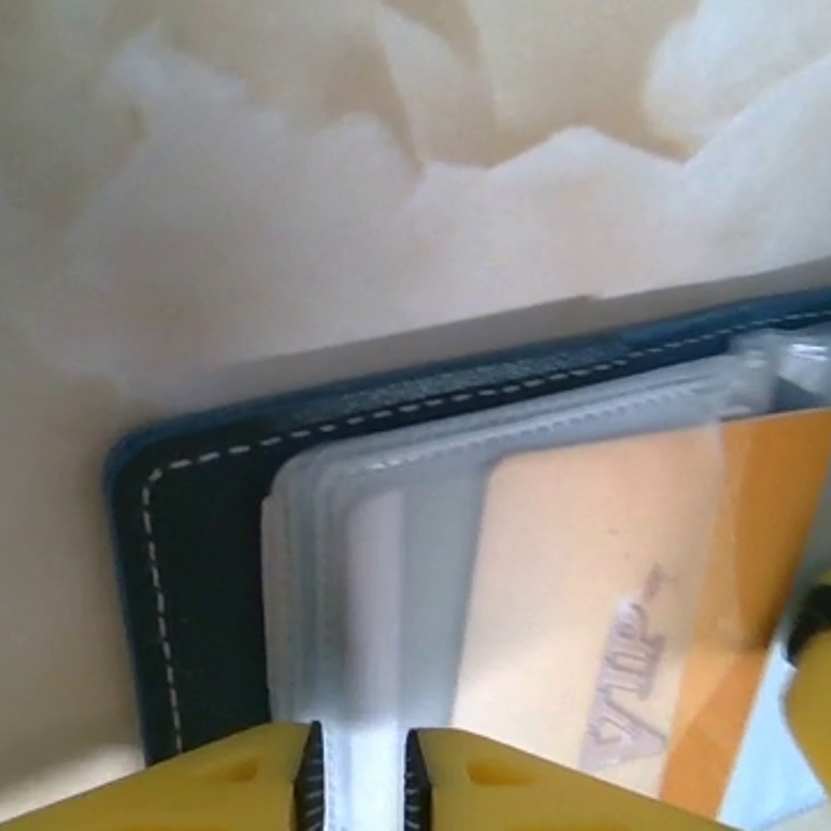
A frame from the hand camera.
To aim directly at the card holder at (x=187, y=478), the end effector must shift, in its own camera frame, up.
The left-right offset of the card holder at (x=187, y=478) with respect to the end effector is 1.7 centimetres to the left.
The axial distance from the jaws to the card holder at (x=187, y=478) is 0.6 centimetres.
